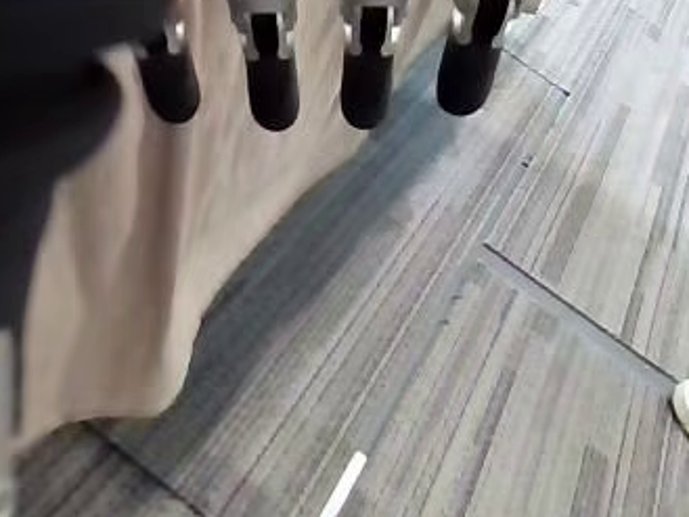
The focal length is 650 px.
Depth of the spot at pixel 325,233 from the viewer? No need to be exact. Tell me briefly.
It's 773 mm away.
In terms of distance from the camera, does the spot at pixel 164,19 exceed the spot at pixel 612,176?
No.
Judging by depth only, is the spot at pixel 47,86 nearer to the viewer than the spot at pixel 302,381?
Yes.
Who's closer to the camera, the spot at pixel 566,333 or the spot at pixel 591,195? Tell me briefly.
The spot at pixel 566,333 is the nearer one.
